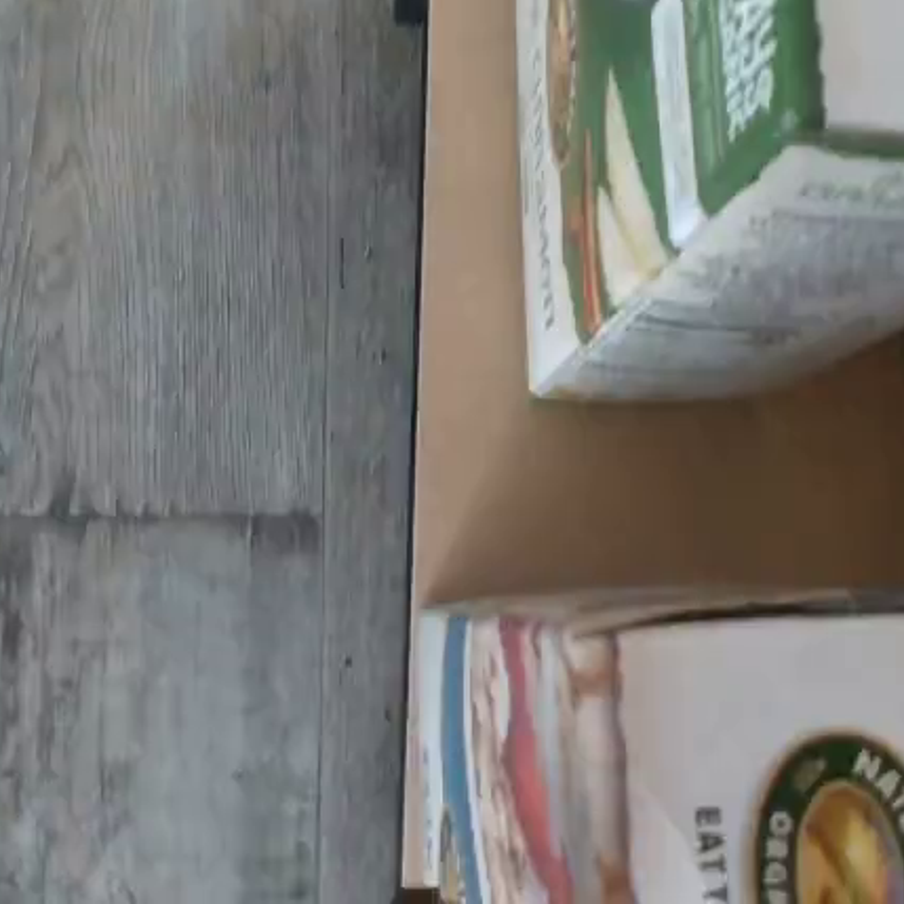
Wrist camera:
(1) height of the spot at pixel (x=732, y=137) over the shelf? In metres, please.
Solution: Roughly 0.18 m
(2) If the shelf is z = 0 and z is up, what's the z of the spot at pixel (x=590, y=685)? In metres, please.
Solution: Roughly 0.20 m
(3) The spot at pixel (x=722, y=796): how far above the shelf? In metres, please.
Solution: Roughly 0.20 m
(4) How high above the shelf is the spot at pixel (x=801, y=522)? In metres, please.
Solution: Roughly 0.00 m
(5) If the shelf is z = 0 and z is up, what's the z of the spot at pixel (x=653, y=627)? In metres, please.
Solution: Roughly 0.20 m
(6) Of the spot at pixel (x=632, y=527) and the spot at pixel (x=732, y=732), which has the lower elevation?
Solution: The spot at pixel (x=632, y=527)
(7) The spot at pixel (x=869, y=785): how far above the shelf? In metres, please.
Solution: Roughly 0.20 m
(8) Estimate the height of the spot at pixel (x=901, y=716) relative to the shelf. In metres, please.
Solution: Roughly 0.20 m
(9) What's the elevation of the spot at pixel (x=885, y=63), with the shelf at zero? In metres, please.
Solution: Roughly 0.20 m
